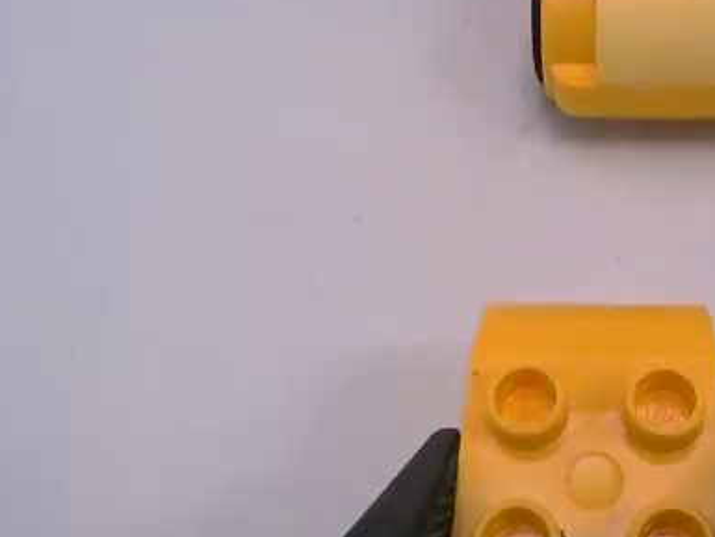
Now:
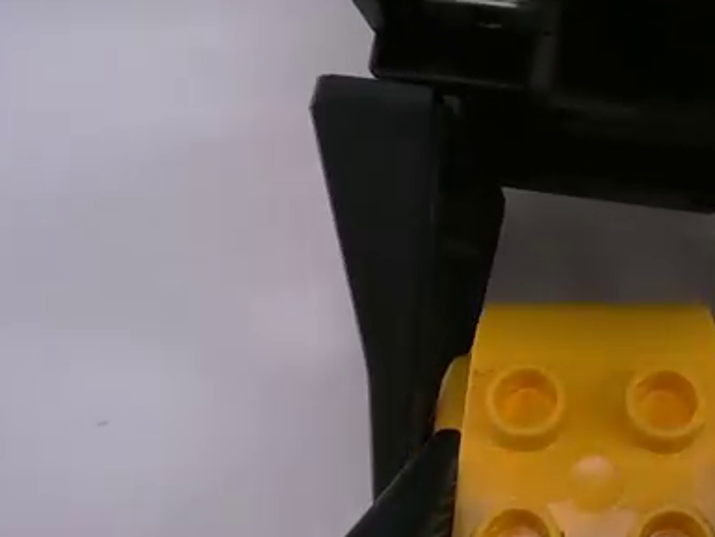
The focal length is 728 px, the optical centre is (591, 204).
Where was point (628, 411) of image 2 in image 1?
moved
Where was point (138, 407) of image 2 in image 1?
out of view
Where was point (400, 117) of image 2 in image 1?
out of view
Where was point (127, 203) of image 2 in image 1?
out of view
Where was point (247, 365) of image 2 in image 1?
out of view
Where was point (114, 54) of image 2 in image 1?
out of view
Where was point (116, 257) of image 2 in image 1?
out of view
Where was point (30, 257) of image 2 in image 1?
out of view
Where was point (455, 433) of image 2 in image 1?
on the gripper
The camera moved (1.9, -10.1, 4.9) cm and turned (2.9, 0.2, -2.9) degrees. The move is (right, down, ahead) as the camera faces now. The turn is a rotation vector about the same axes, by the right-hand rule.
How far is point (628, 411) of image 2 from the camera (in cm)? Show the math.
In image 1: it moved, so can't triangulate
Depth by eye ≈ 8.6 cm
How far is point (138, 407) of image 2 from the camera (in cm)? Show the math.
In image 1: out of view, so can't triangulate
Depth by eye ≈ 15.2 cm
